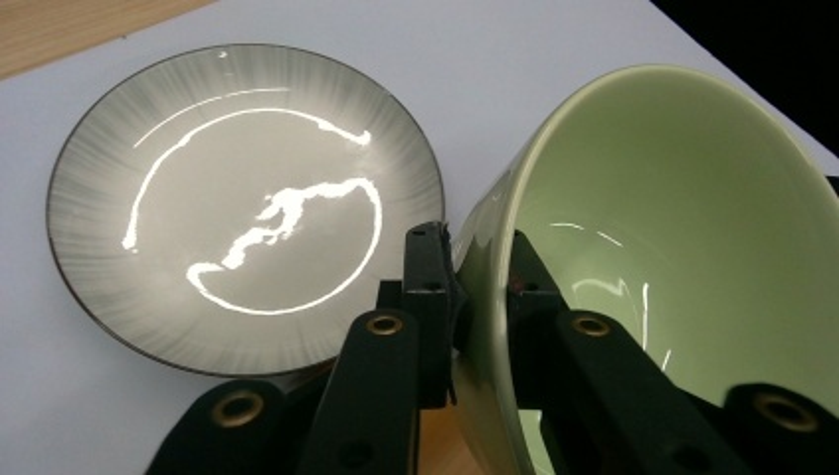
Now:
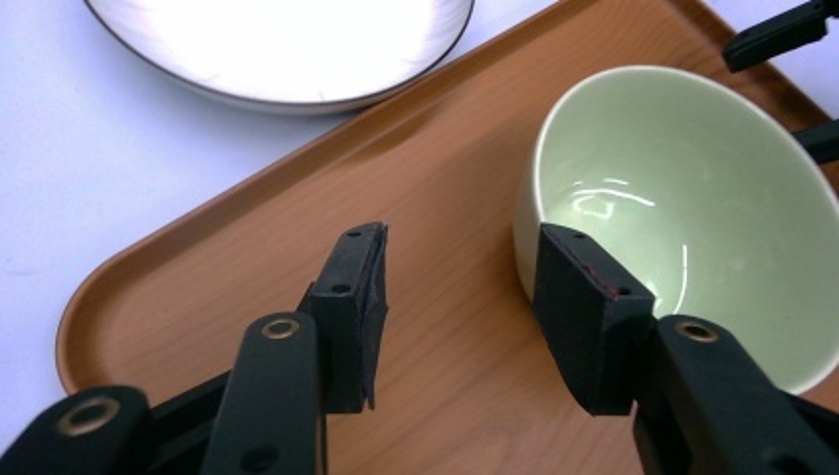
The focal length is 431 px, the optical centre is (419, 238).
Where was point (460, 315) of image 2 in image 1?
out of view
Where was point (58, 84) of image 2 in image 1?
[36, 342]
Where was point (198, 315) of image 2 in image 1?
out of view
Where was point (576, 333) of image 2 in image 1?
on the gripper
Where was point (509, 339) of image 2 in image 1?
out of view
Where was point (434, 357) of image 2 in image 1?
out of view
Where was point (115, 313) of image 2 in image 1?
out of view
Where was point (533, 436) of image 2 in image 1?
out of view
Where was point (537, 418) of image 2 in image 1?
out of view
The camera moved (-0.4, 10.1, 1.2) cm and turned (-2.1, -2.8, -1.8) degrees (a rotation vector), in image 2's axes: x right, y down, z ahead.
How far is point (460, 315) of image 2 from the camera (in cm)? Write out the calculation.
In image 1: out of view, so can't triangulate
Depth by eye ≈ 18.3 cm
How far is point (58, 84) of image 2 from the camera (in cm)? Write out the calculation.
In image 1: (36, 342)
Lens distortion: small
With the camera's turn undone = (36, 342) rotated by (2.1, 2.8, 1.8) degrees = (72, 310)
Shift in y = 310 − 84 = 226 px
Pixels from centre = 310 − 238 = 72 px
Depth = (focal length × move down − pixels from centre × move ahead) ÷ shift = (431 × 10.1 − 72 × 1.2) ÷ 226 = (4353.1 − 86.4) ÷ 226 = 4266.7 ÷ 226 = 18.9 cm
